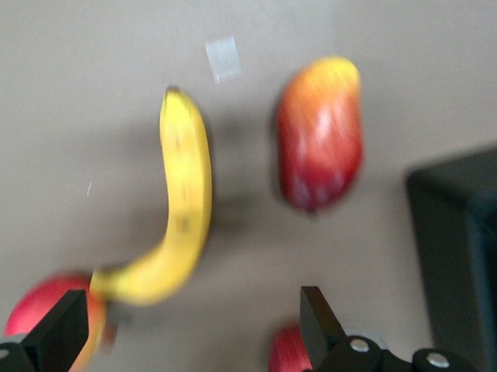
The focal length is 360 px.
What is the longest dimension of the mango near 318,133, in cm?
Roughly 11.2 centimetres.
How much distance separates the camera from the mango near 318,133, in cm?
About 25.6 centimetres.
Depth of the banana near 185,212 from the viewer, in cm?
Close to 28.2 centimetres.
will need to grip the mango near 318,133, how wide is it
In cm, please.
Roughly 6.2 centimetres.
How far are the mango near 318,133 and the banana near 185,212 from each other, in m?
They're about 0.117 metres apart.
